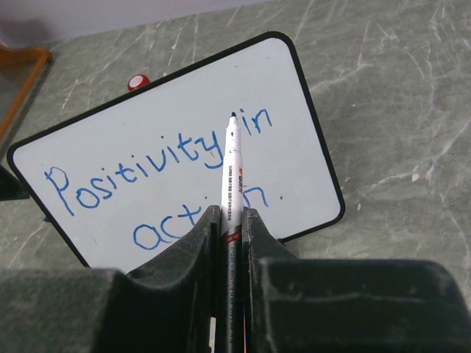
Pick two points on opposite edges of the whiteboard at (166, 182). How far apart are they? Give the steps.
Physical size ~ 29.6 cm
Edge pixels: (57, 228), (317, 120)
Size in pixels = sqrt((317 - 57)**2 + (228 - 120)**2) = 282 px
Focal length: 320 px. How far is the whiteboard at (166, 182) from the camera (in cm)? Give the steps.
Distance from the camera = focal length * physical size / size in pixels = 320 * 29.6 / 282 = 33.6 cm
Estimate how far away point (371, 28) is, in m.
0.508
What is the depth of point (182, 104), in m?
0.297
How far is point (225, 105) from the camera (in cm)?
29.9
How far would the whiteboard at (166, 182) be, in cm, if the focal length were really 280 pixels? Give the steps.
Distance from the camera = focal length * physical size / size in pixels = 280 * 29.6 / 282 = 29.4 cm
